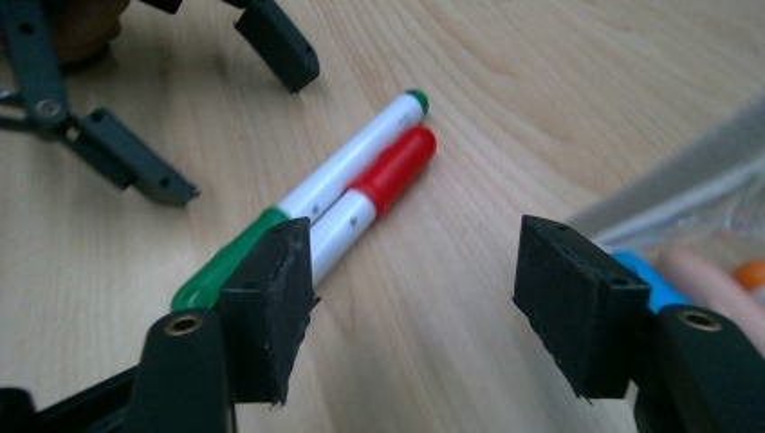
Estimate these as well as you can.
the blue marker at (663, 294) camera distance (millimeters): 125
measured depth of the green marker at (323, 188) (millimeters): 143
